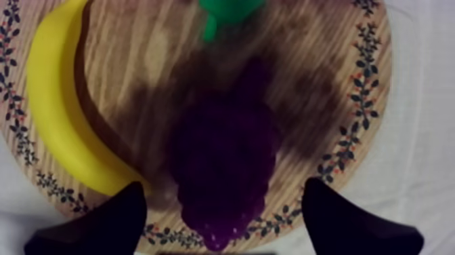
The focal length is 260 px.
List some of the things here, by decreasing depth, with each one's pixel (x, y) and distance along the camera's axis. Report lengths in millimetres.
round wooden board: [139, 63], 158 mm
purple grape bunch: [223, 148], 135 mm
yellow banana: [59, 120], 130 mm

